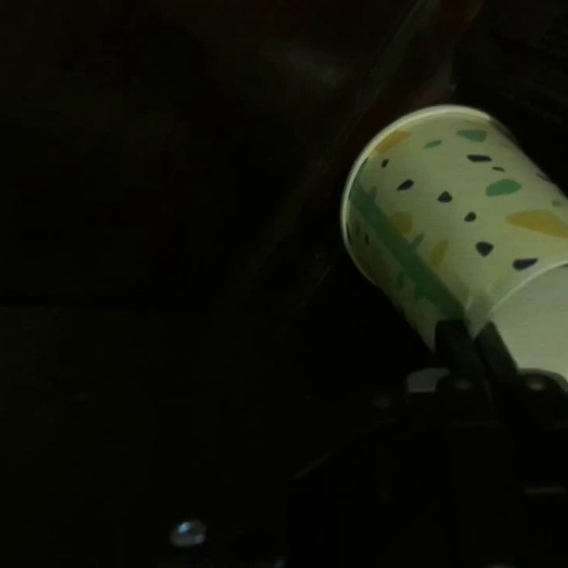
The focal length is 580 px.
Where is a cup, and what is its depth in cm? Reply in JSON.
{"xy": [466, 251], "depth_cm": 17.2}
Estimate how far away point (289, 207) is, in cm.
26.2
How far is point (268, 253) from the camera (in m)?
0.269
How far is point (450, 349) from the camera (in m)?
0.148
